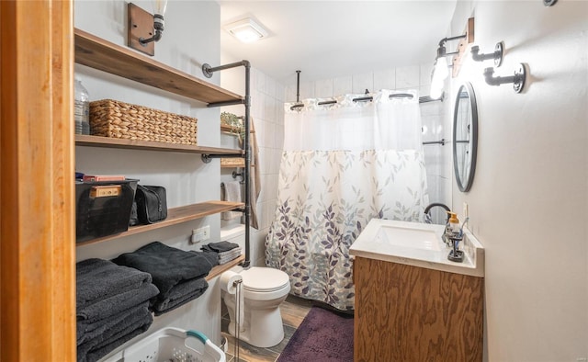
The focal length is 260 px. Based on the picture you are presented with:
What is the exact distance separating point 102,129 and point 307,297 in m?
2.17

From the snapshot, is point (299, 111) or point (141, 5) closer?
point (141, 5)

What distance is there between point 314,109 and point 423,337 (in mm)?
2004

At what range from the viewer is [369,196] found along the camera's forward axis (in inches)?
92.5

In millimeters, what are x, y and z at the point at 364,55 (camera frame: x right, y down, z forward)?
(633, -1129, 2330)

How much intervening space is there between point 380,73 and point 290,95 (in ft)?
3.47

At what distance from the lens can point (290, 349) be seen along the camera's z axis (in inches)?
73.3

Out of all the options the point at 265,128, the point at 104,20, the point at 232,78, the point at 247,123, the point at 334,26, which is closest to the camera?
the point at 104,20

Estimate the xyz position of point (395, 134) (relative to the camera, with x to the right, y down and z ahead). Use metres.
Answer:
(0.90, -0.41, 2.29)

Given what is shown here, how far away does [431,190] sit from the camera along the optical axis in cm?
249

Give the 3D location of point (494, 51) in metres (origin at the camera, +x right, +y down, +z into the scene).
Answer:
(0.73, -0.47, 0.94)

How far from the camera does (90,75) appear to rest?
1033mm

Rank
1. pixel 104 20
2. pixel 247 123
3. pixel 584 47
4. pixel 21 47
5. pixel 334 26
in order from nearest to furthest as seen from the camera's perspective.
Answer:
pixel 21 47 < pixel 584 47 < pixel 104 20 < pixel 247 123 < pixel 334 26

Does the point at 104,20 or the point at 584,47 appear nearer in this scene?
the point at 584,47

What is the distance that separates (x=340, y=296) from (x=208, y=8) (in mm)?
2385

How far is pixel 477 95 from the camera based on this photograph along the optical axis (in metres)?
1.24

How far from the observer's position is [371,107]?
2.38 metres

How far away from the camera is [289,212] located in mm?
2623

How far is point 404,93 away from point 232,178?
66.0 inches

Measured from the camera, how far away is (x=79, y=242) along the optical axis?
814 millimetres

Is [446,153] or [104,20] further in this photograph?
[446,153]

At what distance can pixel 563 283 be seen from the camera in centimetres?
54

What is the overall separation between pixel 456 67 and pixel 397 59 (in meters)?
0.82
